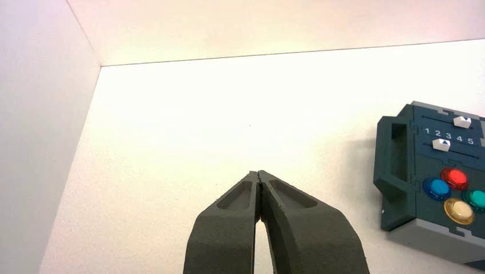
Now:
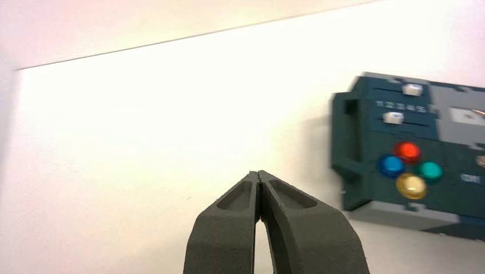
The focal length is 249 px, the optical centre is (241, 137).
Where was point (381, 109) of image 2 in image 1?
[430, 136]
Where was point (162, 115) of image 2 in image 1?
[216, 118]
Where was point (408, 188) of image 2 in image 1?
[454, 212]
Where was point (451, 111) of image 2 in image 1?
out of view
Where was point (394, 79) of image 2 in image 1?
[444, 111]
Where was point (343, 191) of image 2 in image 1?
[382, 210]
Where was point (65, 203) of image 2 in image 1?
[123, 181]
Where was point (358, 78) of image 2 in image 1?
[408, 106]
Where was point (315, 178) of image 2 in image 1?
[355, 197]
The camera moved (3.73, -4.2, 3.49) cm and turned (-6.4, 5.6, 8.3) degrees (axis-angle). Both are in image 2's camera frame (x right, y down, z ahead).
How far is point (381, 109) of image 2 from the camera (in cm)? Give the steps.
Same point in image 1: (430, 136)
Lens distortion: small
Without the rotation = (430, 136) rotated by (6.4, -5.6, -8.3) degrees = (392, 85)
Shift in y = 85 - 109 = -24 px
Pixels from centre = 85 - 137 = -52 px
Depth = (focal length × move down - pixels from centre × move ahead) / shift = (249 × (-4.2) - (-52) × 3.49) / (-24) = (-1045.8 - (-181.48)) / (-24) = -864.32 / (-24) = 36.0 cm
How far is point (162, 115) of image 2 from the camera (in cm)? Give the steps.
Same point in image 1: (216, 118)
Lens distortion: small
Without the rotation = (216, 118) rotated by (6.4, -5.6, -8.3) degrees = (186, 95)
Shift in x = 186 - 162 = 24 px
Pixels from centre = 186 - 241 = -55 px
Depth = (focal length × move right - pixels from centre × move ahead) / shift = (249 × 3.73 - (-55) × 3.49) / 24 = (928.77 - (-191.95)) / 24 = 1120.72 / 24 = 46.7 cm
